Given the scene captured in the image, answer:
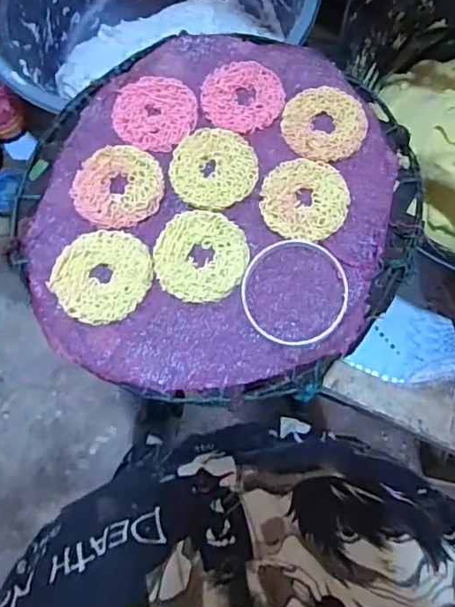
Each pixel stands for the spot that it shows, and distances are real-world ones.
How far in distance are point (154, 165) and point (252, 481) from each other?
0.282 meters

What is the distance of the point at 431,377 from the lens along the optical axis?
0.633m

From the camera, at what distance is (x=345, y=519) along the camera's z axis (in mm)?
324

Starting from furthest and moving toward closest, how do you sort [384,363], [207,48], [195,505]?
[384,363], [207,48], [195,505]

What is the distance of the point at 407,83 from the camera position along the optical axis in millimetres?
632

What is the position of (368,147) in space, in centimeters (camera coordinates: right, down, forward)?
(13.5, -14.8, 47.9)

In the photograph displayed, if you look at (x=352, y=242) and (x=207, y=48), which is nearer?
(x=352, y=242)

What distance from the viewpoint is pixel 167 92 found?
509 millimetres

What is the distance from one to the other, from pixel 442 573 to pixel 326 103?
1.256ft

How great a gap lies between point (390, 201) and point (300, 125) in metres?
0.113

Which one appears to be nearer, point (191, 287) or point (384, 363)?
point (191, 287)

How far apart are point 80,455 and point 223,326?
42.08 inches

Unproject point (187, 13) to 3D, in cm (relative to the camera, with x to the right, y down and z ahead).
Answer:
(-5.6, -40.2, 69.2)

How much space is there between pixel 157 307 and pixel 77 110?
21.6 cm

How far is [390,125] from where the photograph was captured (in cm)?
47.8

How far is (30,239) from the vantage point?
1.606ft

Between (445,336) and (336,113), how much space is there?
0.314 metres

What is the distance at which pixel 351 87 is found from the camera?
1.622 ft

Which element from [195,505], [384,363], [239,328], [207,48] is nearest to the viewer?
[195,505]

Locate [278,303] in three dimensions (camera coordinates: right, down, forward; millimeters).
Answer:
(45, -4, 458)

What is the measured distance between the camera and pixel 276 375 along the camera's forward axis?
0.441 m

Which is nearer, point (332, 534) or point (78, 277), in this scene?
point (332, 534)

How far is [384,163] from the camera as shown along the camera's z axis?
474 millimetres
